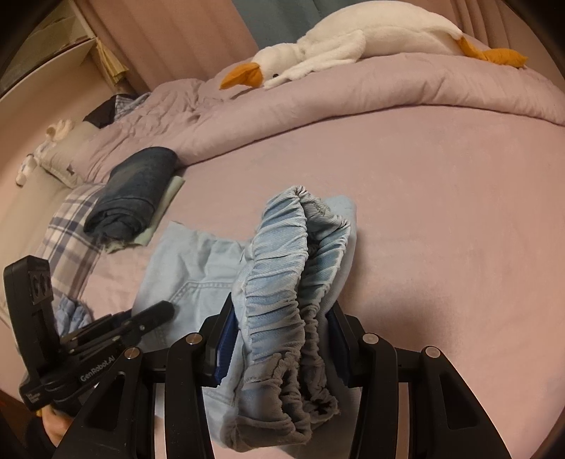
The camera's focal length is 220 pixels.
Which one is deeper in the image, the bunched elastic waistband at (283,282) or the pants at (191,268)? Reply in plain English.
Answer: Of the pants at (191,268) and the bunched elastic waistband at (283,282), the more distant from the viewpoint is the pants.
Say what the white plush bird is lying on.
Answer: The white plush bird is lying on the rolled-back pink bedding.
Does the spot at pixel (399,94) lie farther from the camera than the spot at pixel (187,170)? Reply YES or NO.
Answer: NO
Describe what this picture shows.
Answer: A black gripper holds a bunched-up piece of light blue denim over a bed with pink bedding, with folded clothes and a plaid pillow to the left and a white plush bird with an orange beak and feet at the back.
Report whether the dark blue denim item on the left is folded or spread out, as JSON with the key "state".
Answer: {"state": "folded"}
